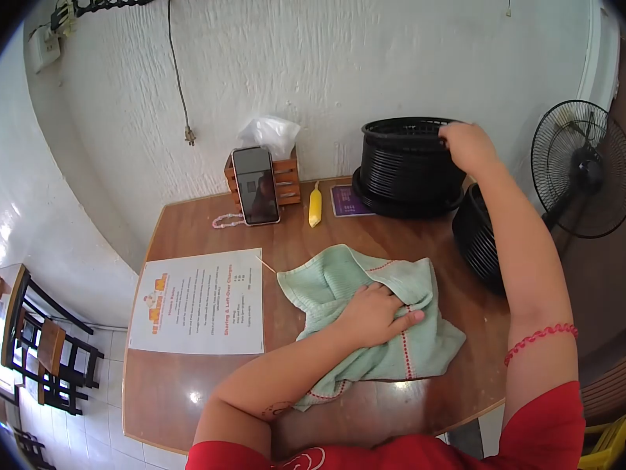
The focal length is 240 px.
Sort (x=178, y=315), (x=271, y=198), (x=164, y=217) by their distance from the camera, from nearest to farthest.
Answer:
(x=178, y=315), (x=271, y=198), (x=164, y=217)

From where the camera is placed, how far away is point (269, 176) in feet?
1.50

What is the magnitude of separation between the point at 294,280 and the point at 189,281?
0.22m

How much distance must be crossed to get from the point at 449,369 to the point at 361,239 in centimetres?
29.7

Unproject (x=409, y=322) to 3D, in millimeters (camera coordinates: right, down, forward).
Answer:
(132, 119, 295)

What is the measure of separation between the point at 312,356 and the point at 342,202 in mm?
352

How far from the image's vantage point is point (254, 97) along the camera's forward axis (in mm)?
420

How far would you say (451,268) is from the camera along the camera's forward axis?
15.85 inches

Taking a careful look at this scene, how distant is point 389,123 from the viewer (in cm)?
42.9

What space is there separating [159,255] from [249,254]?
0.23 meters

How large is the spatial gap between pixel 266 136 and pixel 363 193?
23.2 cm

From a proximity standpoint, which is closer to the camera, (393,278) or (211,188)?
(393,278)

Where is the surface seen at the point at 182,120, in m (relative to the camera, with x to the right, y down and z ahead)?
(-0.279, -0.243, 0.411)

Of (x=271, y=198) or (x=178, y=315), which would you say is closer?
(x=178, y=315)

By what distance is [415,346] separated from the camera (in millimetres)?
283

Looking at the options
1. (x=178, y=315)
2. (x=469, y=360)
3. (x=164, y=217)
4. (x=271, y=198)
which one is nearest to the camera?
(x=469, y=360)

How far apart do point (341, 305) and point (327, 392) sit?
0.14 m

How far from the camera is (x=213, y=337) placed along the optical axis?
35.6 cm

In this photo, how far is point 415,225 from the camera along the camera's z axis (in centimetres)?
49.2

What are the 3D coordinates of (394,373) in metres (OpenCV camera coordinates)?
(0.111, 0.190, 0.277)

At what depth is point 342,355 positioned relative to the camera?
11.07 inches

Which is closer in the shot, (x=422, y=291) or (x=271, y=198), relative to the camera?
(x=422, y=291)

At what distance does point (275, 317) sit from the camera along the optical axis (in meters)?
0.38
